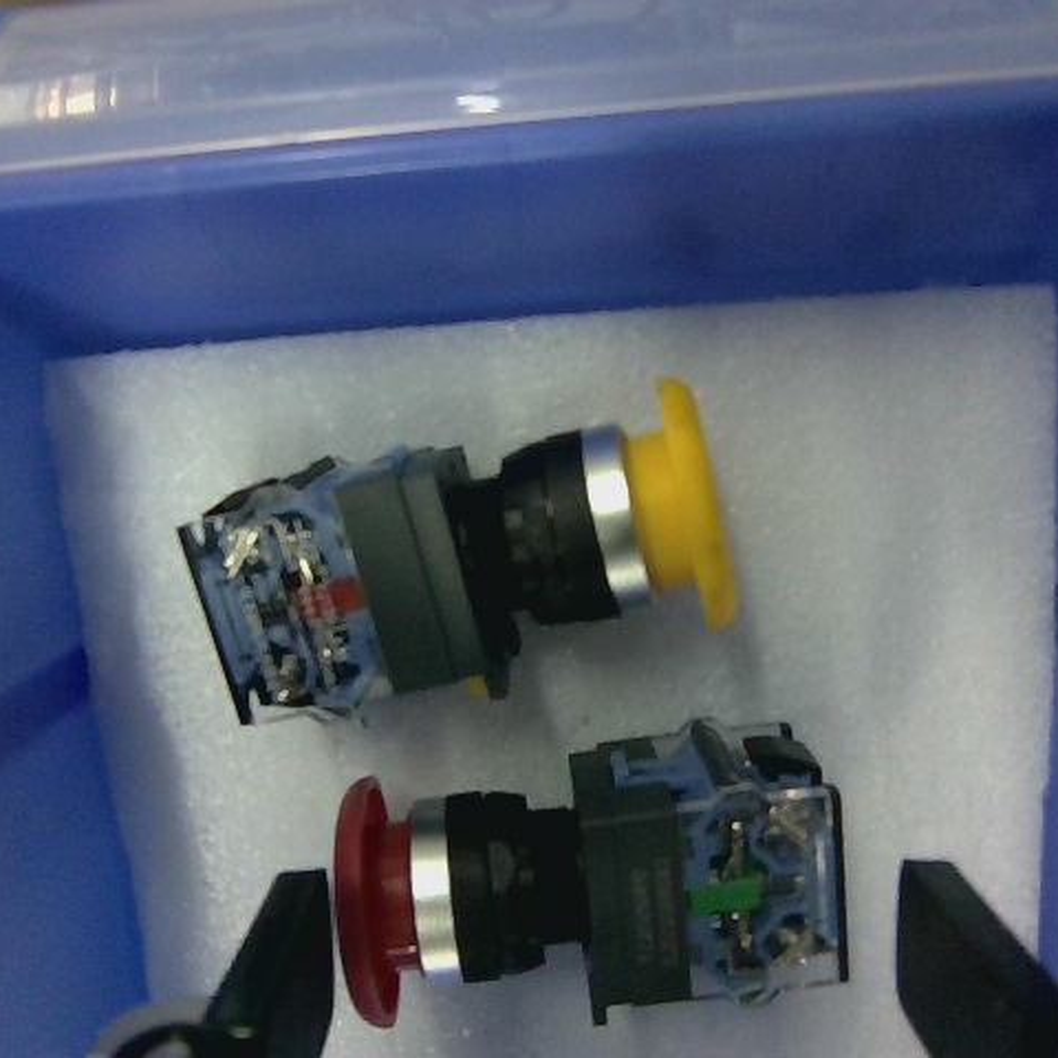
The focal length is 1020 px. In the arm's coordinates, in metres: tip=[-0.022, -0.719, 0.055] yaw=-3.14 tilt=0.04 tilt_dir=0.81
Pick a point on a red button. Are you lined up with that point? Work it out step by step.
Red button: at (589, 904)
Going straight down, the gripper lands at: (607, 899)
Error right in the image ≈ -0.003 m
Error up in the image ≈ 0.001 m
Image right, in the arm's axes = (cos(yaw), sin(yaw)) = (cos(-3.14), sin(-3.14)) = (-1.000, -0.002)
Image up, in the arm's axes = (-sin(yaw), cos(yaw)) = (0.002, -1.000)
Move = error right × image right + error up × image up = -0.003 × (-1.000, -0.002) + 0.001 × (0.002, -1.000) = (0.003, -0.001) m
New position = tip + move = (-0.022, -0.719) + (0.003, -0.001) = (-0.019, -0.720) m
Distance to move = √(0.003² + (-0.001)²) = 0.003 m
Lined up (within 0.02 m)? 0.003 < 0.02, so yes
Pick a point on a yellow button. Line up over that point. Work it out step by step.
Yellow button: at (459, 574)
Going straight down, the gripper lands at: (607, 899)
Error right in the image ≈ -0.021 m
Error up in the image ≈ 0.054 m
Image right, in the arm's axes = (cos(yaw), sin(yaw)) = (cos(-3.14), sin(-3.14)) = (-1.000, -0.002)
Image up, in the arm's axes = (-sin(yaw), cos(yaw)) = (0.002, -1.000)
Move = error right × image right + error up × image up = -0.021 × (-1.000, -0.002) + 0.054 × (0.002, -1.000) = (0.021, -0.054) m
New position = tip + move = (-0.022, -0.719) + (0.021, -0.054) = (-0.001, -0.773) m
Distance to move = √(0.021² + (-0.054)²) = 0.058 m
Lined up to begin with (within 0.02 m)? 0.058 ≥ 0.02, so no
